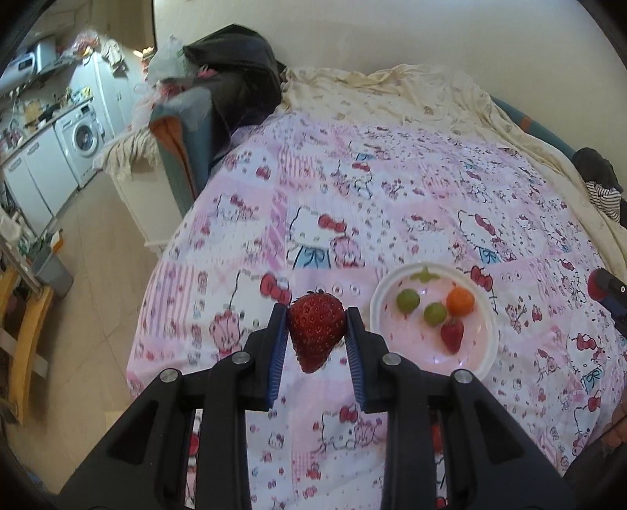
<question>Checking: how far is the pink patterned bedspread at <353, 188> from my camera right now (millimetres)? Format: JSON</question>
<answer>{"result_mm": 457}</answer>
<question>Is the cream sheet at <392, 90> farther from the camera than the white plate at <492, 337>, or is it the other way around? Format: JSON</question>
<answer>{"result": "cream sheet"}</answer>
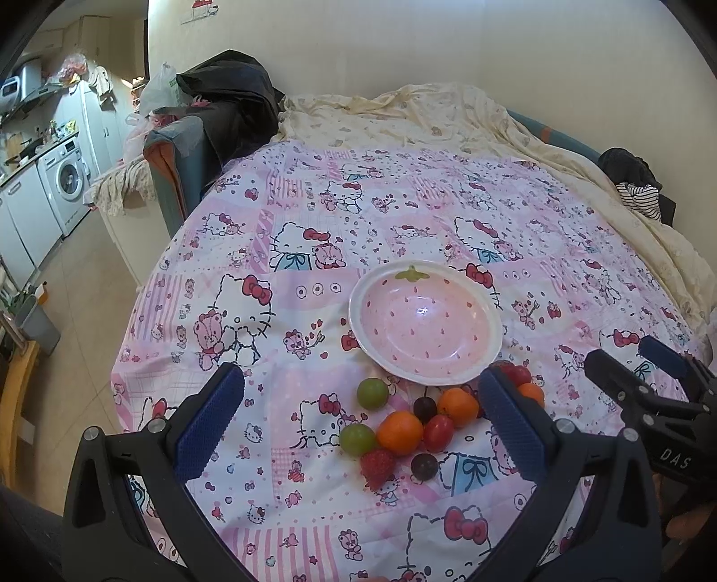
<question>Checking: how far is the pink strawberry-patterned plate at <489, 327> from my camera right now (millimetres)? Format: JSON</question>
<answer>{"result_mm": 329}</answer>
<question>Is the bedspread at <313, 214> farther from the camera than the spot at <153, 287>, or is it the other way around? Format: JSON</question>
<answer>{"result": "bedspread at <313, 214>"}</answer>
